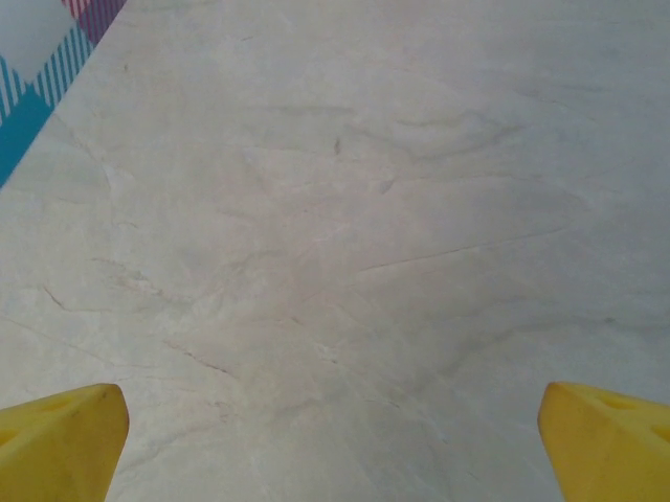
What's the camera depth reading for the spot at (526, 113)? Use centimetres. Roughly is fine. Don't use digits.
twenty-four centimetres
What is the distance between the spot at (578, 264) and the spot at (582, 323), measured point to point? Use centimetres. Roughly is fine. Don't use digits.
three centimetres
Give me the range from the camera to the spot at (57, 168). Use centimetres. Roughly is fine. Don't use digits.
twenty-eight centimetres
Tell me which of the spot at (582, 323) and the spot at (380, 41) is more distant from the lens.
the spot at (380, 41)
Need depth of the spot at (116, 205) from the camera. Use centimetres. Roughly is fine. Don't use digits.
twenty-five centimetres
Does the spot at (450, 236) fall at a range of less than 30 centimetres from the camera?
yes
Depth estimate for the spot at (578, 264), please. Use centimetres. Roughly is fine. Don't use digits.
nineteen centimetres
How far are the spot at (450, 236) and the spot at (57, 168) from each other? Use centimetres. Roughly is fine. Don't use digits.
twenty-six centimetres
